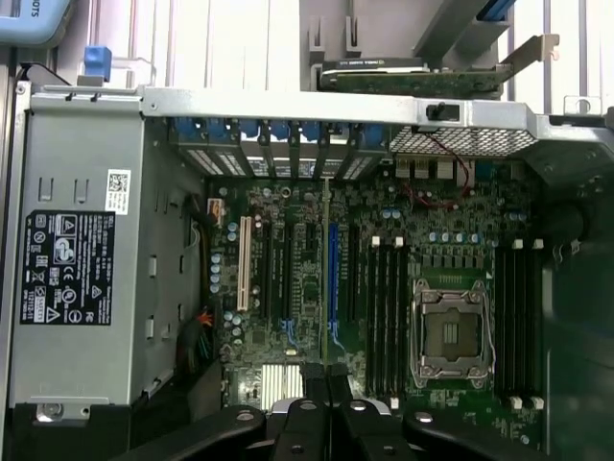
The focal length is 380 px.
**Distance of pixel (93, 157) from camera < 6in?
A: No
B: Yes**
A

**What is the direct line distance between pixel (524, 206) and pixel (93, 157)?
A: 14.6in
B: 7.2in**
A

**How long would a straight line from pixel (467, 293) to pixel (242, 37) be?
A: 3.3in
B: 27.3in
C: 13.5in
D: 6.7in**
C

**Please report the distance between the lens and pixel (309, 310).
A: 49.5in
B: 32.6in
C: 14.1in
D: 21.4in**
C

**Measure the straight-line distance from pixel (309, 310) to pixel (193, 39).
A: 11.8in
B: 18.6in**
A

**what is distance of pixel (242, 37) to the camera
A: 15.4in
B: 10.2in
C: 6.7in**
A

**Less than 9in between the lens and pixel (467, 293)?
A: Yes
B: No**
B

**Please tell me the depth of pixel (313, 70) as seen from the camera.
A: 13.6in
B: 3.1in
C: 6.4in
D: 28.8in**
A

